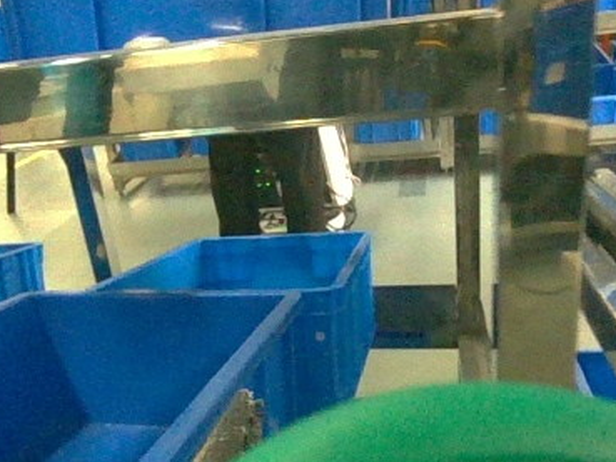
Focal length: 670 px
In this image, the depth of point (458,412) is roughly 7 cm.
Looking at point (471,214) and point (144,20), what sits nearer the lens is point (144,20).
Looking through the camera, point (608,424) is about 7 cm away.
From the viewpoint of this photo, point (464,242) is 108 cm away.
